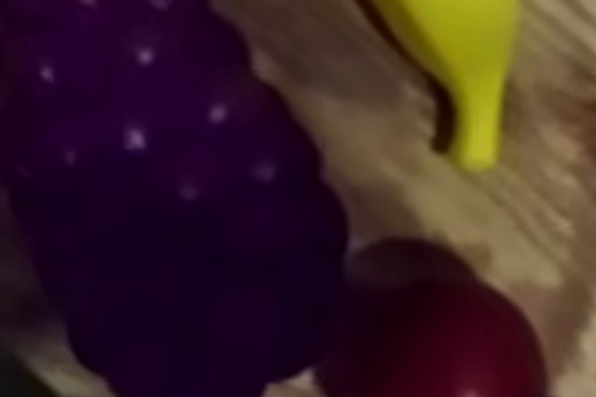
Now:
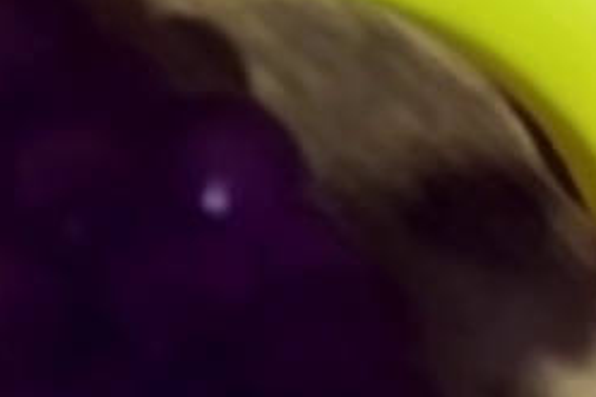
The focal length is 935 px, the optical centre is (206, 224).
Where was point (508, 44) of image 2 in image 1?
out of view
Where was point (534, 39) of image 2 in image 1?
out of view
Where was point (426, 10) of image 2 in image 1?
out of view
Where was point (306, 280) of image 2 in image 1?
[215, 41]
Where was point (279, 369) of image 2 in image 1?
[202, 87]
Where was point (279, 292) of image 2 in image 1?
[200, 44]
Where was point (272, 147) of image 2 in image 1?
out of view
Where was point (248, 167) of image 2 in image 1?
out of view
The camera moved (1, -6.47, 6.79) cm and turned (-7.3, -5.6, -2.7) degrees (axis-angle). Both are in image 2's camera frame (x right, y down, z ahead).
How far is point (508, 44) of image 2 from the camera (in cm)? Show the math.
In image 1: out of view, so can't triangulate
Estimated depth ≈ 10.2 cm
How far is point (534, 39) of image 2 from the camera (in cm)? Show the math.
In image 1: out of view, so can't triangulate
Estimated depth ≈ 10.1 cm
